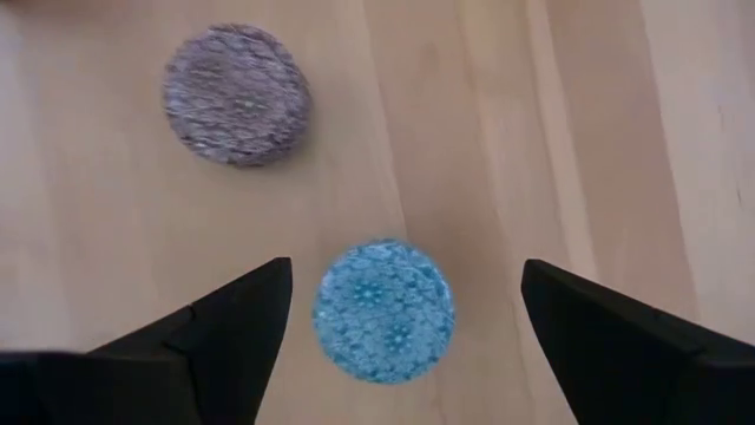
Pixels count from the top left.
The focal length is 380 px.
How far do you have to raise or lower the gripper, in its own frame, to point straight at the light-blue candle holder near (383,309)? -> down: 1.6 in
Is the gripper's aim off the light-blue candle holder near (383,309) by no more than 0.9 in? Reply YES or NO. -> NO
